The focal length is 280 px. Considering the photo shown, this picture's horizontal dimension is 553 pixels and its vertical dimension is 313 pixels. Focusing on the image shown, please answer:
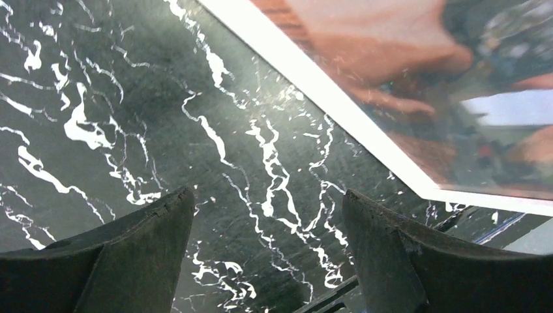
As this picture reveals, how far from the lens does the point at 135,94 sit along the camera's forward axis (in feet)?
0.782

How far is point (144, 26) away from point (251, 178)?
0.169 m

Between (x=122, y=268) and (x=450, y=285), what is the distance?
0.083 m

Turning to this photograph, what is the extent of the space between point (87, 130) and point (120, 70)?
0.061m

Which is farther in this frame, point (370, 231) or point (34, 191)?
point (34, 191)

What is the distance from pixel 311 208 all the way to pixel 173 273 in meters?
0.237

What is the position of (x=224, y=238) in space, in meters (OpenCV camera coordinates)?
(-0.054, 0.091, 0.323)

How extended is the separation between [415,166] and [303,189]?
0.142 metres

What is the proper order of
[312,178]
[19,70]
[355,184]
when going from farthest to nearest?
[355,184] > [312,178] > [19,70]

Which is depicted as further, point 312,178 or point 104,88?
point 312,178

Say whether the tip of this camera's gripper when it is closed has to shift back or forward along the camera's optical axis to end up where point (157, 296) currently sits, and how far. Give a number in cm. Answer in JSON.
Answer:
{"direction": "back", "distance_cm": 4.7}

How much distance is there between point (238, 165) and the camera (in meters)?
0.291

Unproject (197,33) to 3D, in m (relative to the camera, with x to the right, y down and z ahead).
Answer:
(-0.061, -0.104, 0.232)

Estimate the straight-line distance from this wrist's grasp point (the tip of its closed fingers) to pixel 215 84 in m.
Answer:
0.142

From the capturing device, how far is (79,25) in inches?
8.24

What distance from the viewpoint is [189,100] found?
252 millimetres

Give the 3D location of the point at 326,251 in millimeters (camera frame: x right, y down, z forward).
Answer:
(73, 123, 375)

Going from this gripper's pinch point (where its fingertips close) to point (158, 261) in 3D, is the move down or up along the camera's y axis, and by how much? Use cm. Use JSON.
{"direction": "down", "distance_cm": 2.0}

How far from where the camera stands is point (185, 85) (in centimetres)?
24.6

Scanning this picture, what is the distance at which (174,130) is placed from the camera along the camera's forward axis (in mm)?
259

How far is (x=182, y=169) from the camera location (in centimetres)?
27.7

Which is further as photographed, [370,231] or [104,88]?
[104,88]

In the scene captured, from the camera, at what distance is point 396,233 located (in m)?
0.086

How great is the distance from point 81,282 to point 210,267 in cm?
29.3

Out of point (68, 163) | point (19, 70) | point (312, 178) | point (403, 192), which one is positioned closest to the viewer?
point (19, 70)

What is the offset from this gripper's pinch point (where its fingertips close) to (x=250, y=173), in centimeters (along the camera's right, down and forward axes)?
(-2.0, -0.3, 14.9)

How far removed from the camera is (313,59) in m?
0.258
